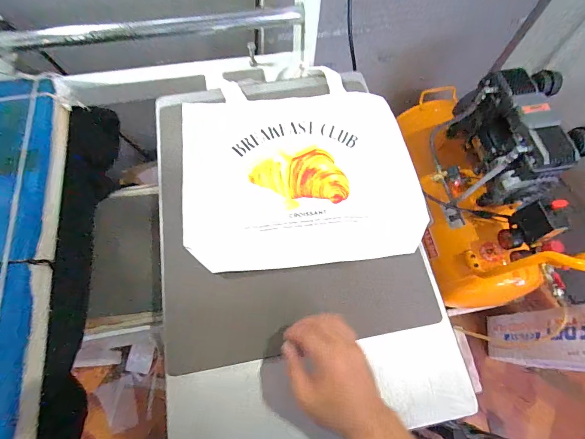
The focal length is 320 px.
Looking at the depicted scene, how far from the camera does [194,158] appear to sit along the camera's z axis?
0.539 metres

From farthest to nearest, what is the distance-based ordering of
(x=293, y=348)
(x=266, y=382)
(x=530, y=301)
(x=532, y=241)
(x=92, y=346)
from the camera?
1. (x=530, y=301)
2. (x=92, y=346)
3. (x=532, y=241)
4. (x=266, y=382)
5. (x=293, y=348)

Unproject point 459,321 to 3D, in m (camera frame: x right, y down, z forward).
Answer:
(0.668, 0.405, 1.285)

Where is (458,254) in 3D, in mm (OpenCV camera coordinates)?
(473, 100, 917)

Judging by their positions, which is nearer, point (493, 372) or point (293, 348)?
point (293, 348)

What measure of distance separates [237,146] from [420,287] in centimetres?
36.3

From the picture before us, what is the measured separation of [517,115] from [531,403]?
115.2 cm

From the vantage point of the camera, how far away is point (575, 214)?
1120mm

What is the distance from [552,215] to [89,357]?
1.317 metres

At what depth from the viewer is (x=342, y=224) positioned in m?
0.489

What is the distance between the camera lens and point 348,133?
563 millimetres

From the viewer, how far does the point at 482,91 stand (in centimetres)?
78.5

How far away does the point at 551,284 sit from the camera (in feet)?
2.440

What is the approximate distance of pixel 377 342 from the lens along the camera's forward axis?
0.457 metres

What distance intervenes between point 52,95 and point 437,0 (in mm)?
1048

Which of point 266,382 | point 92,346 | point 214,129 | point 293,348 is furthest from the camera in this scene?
point 92,346

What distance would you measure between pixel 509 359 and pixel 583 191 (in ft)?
2.153

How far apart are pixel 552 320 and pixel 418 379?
90.0cm

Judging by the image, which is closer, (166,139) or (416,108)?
(166,139)

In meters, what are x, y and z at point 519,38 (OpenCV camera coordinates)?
(0.729, -0.579, 1.032)

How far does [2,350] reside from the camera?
376mm

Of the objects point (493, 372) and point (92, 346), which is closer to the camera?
point (92, 346)

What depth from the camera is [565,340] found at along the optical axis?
97.8cm
